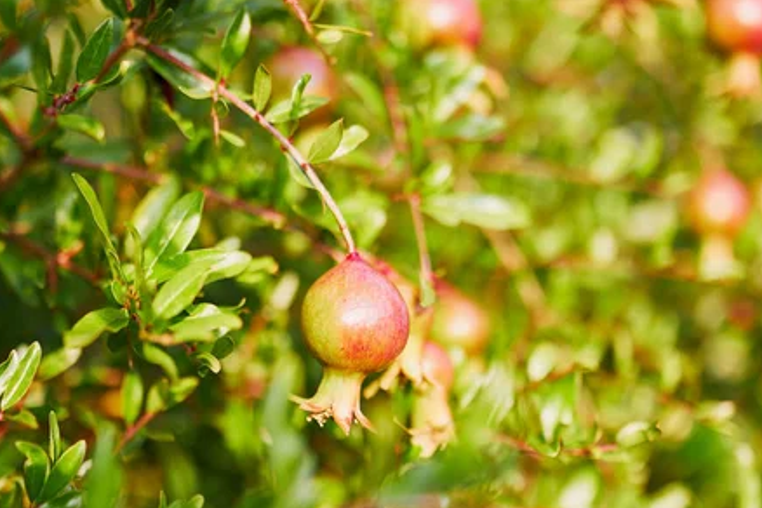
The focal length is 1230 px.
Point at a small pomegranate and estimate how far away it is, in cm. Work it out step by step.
Location: (350, 336)
Edge pixels: (336, 423), (364, 261)
Size in pixels = √((364 − 336)² + (423 − 261)²) = 164 px
Physical size ≈ 5.6 cm
Depth = focal length × physical size ÷ size in pixels = 1230 × 5.6 ÷ 164 = 42.0 cm
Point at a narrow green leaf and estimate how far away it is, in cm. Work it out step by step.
Location: (101, 225)
Edge pixels: (77, 174), (122, 280)
Size in pixels = √((122 − 77)² + (280 − 174)²) = 115 px
Physical size ≈ 3.8 cm
Depth = focal length × physical size ÷ size in pixels = 1230 × 3.8 ÷ 115 = 40.6 cm
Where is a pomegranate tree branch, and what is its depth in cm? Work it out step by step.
Location: (267, 127)
Edge pixels: (140, 39), (355, 246)
Size in pixels = √((355 − 140)² + (246 − 39)²) = 298 px
Physical size ≈ 10.3 cm
Depth = focal length × physical size ÷ size in pixels = 1230 × 10.3 ÷ 298 = 42.5 cm
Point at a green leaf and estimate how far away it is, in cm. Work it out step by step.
Location: (477, 211)
Edge pixels: (423, 206), (529, 216)
Size in pixels = √((529 − 423)² + (216 − 206)²) = 106 px
Physical size ≈ 4.4 cm
Depth = focal length × physical size ÷ size in pixels = 1230 × 4.4 ÷ 106 = 51.1 cm
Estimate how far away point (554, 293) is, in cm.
62.9
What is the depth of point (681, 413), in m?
0.586
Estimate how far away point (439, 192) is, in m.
0.500
